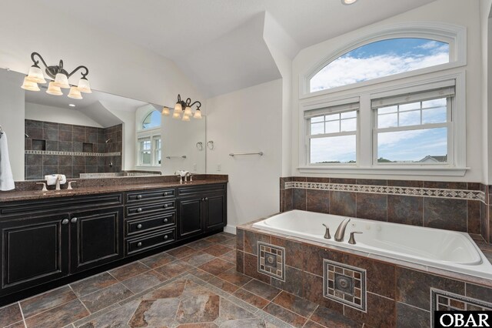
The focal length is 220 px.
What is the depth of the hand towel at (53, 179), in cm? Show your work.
Endpoints: (44, 179), (66, 178)
Physical span ≈ 23.1 cm
Span in the image = √((66 - 44)² + (179 - 178)²) = 22 px
Distance from the camera = focal length × physical span / span in the image = 220 × 23.1 / 22 = 231.0 cm
